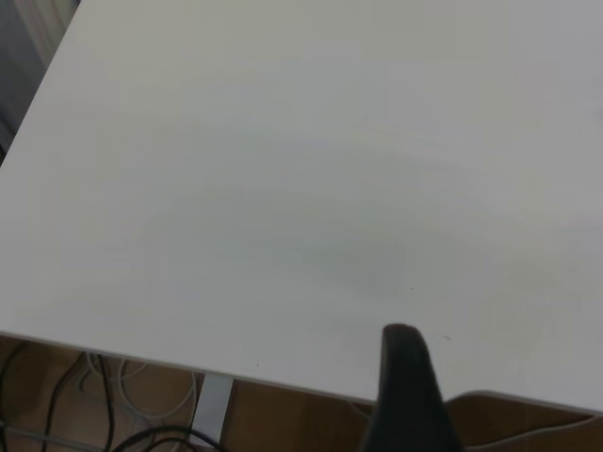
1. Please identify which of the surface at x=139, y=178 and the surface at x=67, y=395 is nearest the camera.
The surface at x=139, y=178
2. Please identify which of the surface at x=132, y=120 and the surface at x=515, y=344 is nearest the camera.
The surface at x=515, y=344
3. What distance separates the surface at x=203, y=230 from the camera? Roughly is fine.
50 centimeters
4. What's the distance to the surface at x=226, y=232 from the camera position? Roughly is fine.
50 centimeters
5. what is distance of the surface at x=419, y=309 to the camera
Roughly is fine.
48 centimeters
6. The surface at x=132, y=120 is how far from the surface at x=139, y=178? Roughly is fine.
7 centimeters
